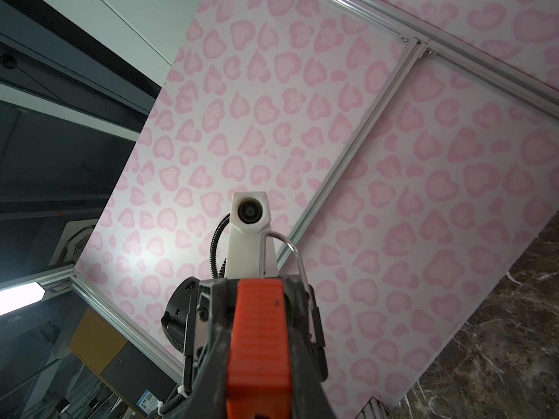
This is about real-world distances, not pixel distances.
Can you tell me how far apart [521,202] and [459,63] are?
32.0 centimetres

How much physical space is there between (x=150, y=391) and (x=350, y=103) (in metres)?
1.016

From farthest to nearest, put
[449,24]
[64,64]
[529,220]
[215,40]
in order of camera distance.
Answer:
[64,64], [215,40], [529,220], [449,24]

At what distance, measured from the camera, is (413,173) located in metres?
0.604

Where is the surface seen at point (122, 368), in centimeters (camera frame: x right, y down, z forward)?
(-53.0, 50.4, 73.9)

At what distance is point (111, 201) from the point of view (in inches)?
27.57

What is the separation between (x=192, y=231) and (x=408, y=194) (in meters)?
0.582

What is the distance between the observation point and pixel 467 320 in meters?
0.536

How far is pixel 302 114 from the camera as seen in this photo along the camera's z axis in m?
0.624

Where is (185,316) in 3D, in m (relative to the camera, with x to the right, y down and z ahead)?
(-0.100, 0.106, 0.240)

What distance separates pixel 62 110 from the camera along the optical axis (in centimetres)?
141.3

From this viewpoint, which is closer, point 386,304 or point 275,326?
point 275,326

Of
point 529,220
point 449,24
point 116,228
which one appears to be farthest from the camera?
point 116,228

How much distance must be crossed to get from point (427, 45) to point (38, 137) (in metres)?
2.926

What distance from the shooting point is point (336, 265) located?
2.094 ft

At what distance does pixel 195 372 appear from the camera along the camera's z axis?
16.3cm

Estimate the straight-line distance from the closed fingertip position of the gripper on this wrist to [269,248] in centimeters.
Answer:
12.8

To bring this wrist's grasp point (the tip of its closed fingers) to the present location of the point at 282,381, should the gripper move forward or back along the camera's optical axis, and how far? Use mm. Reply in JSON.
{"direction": "back", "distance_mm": 24}

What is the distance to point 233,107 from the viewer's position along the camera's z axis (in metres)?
0.645

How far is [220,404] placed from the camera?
0.061 m

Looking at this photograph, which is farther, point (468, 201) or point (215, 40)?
point (215, 40)

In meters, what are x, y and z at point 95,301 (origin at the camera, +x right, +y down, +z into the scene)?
(-0.582, 0.271, 0.683)

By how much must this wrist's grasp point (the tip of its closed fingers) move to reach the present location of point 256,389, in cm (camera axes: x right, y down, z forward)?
(0.4, -0.2, -2.6)

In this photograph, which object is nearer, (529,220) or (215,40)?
(529,220)

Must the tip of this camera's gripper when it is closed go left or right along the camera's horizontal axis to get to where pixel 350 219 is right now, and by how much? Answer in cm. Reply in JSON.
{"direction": "right", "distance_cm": 19.0}

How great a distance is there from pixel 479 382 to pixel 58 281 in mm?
1040

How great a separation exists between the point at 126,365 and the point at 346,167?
0.909m
